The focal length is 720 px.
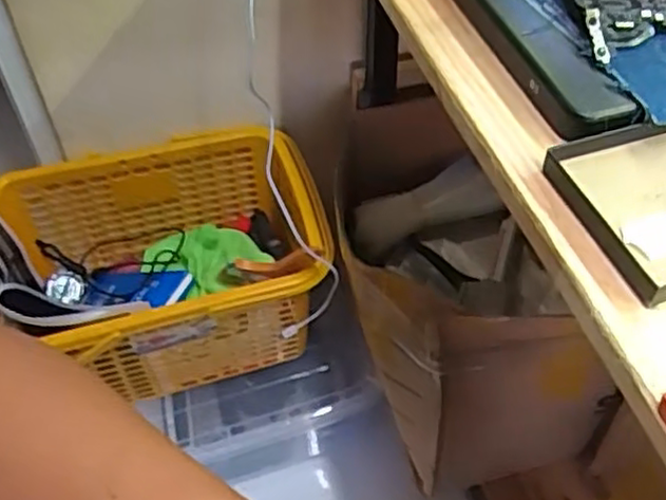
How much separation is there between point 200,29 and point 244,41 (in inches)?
1.84

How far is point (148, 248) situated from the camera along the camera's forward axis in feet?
3.189

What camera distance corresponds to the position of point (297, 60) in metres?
0.924

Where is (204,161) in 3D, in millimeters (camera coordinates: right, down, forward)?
(-158, -112, 920)

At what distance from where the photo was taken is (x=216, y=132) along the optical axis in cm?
87.5

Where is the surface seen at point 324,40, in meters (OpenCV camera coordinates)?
(-0.010, -0.252, 0.860)

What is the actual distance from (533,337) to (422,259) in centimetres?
23.5

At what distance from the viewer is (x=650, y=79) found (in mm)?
389

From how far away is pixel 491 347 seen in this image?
0.695 m

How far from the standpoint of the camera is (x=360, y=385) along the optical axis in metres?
0.919

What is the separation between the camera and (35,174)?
0.857 meters

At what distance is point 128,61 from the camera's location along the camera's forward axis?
0.796 m

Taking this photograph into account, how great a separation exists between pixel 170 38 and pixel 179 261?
0.287 m

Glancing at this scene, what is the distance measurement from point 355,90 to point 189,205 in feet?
0.888

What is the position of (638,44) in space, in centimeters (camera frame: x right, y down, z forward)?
(17.9, -12.0, 39.8)

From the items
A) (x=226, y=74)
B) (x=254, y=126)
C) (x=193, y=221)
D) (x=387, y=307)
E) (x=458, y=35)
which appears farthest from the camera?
(x=193, y=221)

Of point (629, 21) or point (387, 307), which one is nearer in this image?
point (629, 21)

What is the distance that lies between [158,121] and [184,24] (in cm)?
13.0

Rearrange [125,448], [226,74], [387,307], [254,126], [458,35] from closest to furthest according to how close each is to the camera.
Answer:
[125,448]
[458,35]
[387,307]
[226,74]
[254,126]

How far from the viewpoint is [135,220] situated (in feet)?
3.157

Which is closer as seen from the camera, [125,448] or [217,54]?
[125,448]

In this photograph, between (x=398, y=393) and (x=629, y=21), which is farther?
(x=398, y=393)

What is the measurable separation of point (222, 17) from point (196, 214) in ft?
1.106
